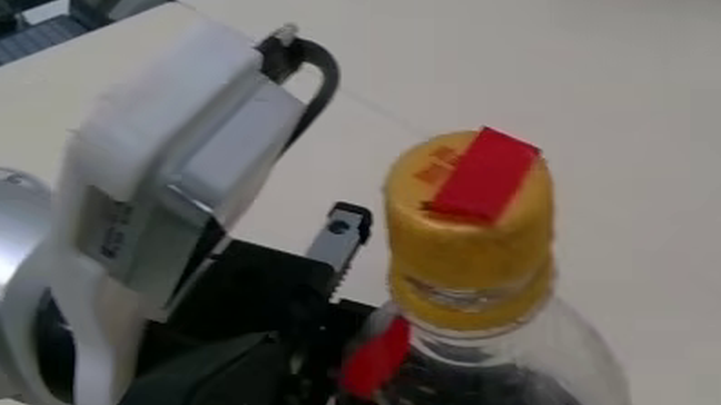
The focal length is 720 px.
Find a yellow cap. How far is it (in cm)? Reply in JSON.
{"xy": [447, 255], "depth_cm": 11.7}
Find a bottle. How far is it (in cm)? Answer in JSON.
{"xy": [507, 387], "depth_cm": 14.4}
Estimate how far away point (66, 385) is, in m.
0.195
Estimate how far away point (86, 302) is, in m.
0.153
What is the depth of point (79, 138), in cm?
12.9
